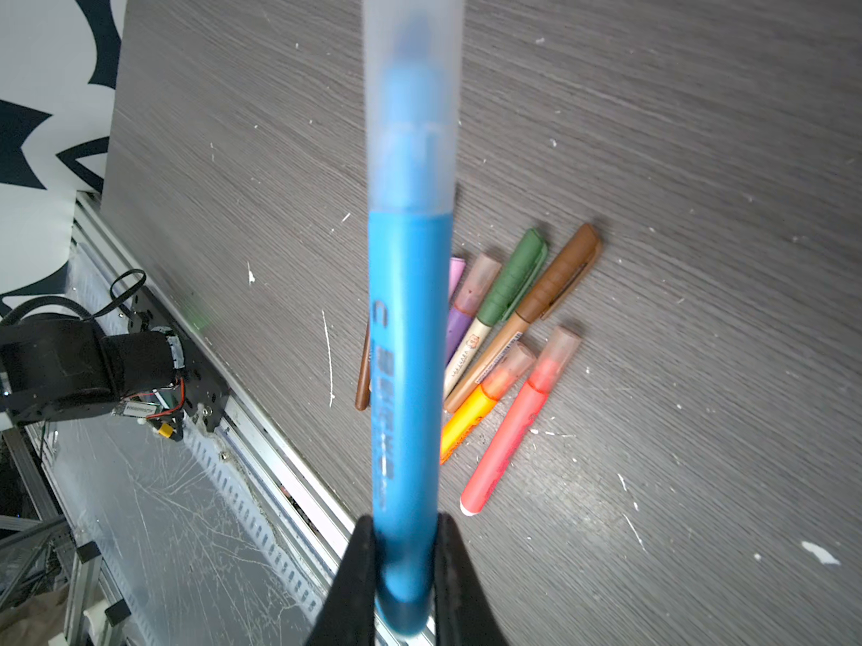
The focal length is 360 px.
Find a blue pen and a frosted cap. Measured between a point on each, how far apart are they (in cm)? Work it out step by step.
Blue pen: pixel (411, 30), depth ≈ 4.9 cm
Frosted cap: pixel (504, 375), depth ≈ 22.2 cm
Offset in the image plane ≈ 8.7 cm
Depth offset = 22.2 − 4.9 = 17.3 cm
Distance = √(offset in the image plane² + depth offset²) = √(8.7² + 17.3²) = 19.4 cm
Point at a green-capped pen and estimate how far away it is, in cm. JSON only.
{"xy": [511, 286], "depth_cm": 21.6}
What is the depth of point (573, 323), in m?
0.212
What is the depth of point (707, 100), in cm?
17.1
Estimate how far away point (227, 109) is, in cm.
36.1
